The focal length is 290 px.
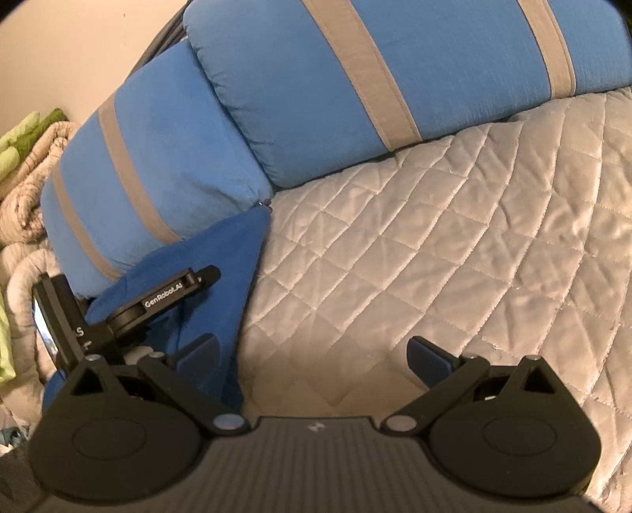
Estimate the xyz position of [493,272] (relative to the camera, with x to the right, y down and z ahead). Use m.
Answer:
(0.126, 0.003, 0.182)

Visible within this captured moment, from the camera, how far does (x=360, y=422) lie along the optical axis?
0.191ft

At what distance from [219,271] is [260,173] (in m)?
0.172

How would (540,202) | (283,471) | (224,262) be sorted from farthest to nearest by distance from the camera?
(224,262)
(540,202)
(283,471)

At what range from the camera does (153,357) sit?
0.086 m

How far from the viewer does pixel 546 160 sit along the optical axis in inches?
7.38

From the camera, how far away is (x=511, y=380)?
0.065 metres

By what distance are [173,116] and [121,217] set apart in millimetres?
200

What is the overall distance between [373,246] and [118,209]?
1.383 ft

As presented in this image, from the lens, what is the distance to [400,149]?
32.6 cm

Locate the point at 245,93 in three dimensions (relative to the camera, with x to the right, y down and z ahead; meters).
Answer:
(-0.085, -0.212, 0.308)

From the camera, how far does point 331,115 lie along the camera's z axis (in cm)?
29.9

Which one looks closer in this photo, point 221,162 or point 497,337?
point 497,337

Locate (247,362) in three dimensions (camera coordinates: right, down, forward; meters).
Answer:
(-0.063, 0.087, 0.257)

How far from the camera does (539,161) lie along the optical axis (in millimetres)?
192

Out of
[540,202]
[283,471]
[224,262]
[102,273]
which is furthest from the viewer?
[102,273]

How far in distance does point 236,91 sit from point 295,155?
0.375 ft

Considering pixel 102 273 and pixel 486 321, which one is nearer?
pixel 486 321

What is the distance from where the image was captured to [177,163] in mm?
361

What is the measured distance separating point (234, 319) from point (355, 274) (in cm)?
11.2

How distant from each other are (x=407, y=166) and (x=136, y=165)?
38.5 centimetres

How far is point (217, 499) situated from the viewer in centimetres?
3.4
